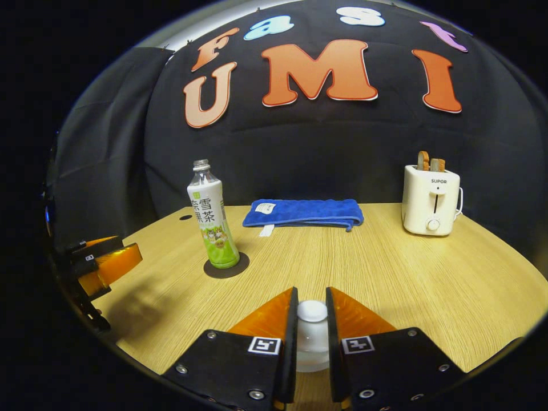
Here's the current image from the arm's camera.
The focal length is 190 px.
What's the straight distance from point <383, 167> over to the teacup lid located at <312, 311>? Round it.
Close to 57 centimeters.

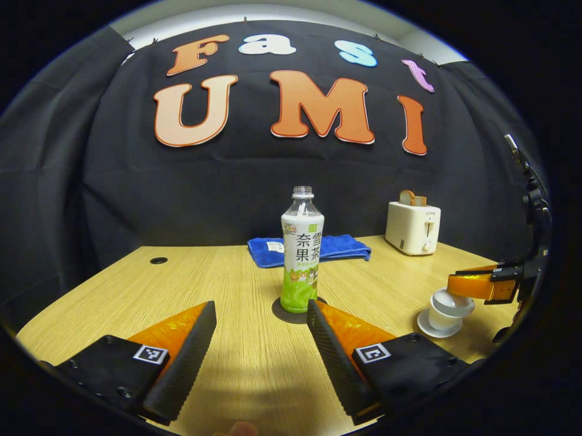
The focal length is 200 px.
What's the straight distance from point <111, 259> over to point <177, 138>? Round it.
Close to 62 centimeters.

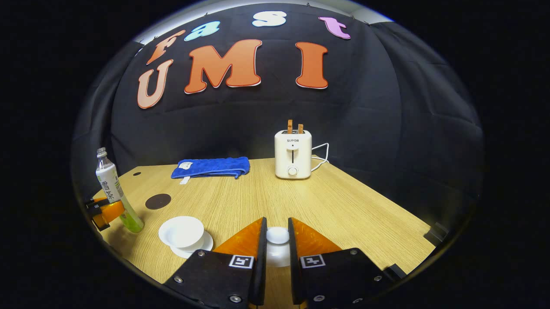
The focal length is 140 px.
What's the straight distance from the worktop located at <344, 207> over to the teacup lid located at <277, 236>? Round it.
Close to 25 centimeters.

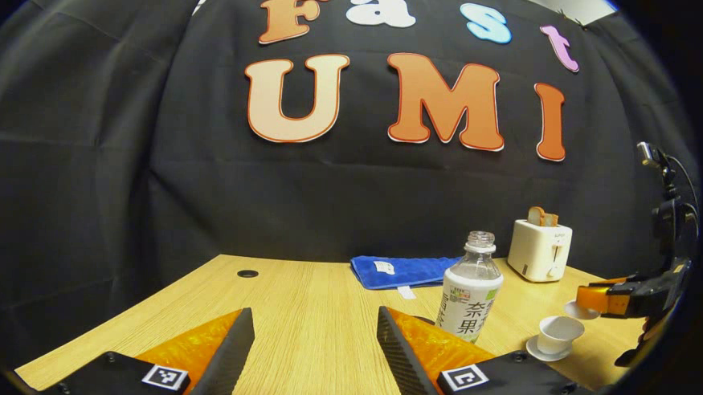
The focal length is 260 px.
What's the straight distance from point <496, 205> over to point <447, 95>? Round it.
Close to 42 centimeters.

